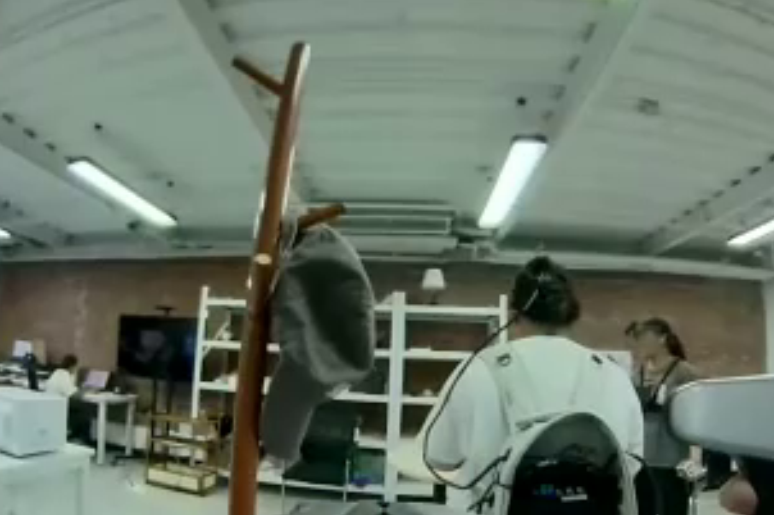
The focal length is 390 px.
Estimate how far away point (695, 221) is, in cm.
311.5
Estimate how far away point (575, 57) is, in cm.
166.9
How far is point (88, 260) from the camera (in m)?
4.25
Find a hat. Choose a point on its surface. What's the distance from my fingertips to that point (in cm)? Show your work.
Where the fingertips would meet: pixel (402, 496), depth ~ 11.0 cm
Hat: pixel (324, 326), depth ~ 41.7 cm
Ahead = object depth - fingertip depth = 41.7 - 11.0 = 30.7 cm
Right of the fingertips ~ -6.4 cm
Down from the fingertips ~ -4.4 cm
Straight-line distance = sqrt(ahead**2 + right**2 + down**2) = sqrt(30.7**2 + (-6.4)**2 + (-4.4)**2) = 31.7 cm
